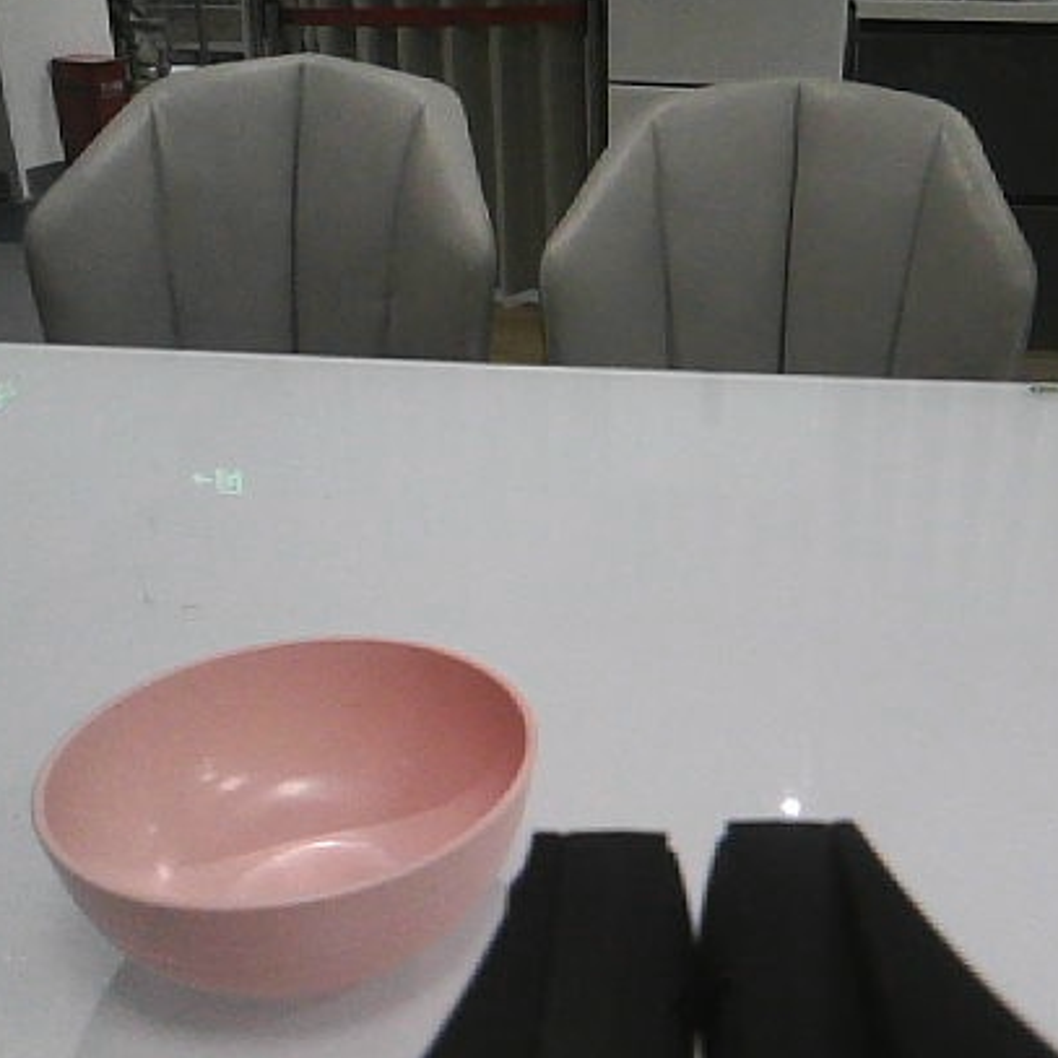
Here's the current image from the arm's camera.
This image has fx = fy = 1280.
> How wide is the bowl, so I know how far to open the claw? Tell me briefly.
Around 12.5 centimetres, I'd say.
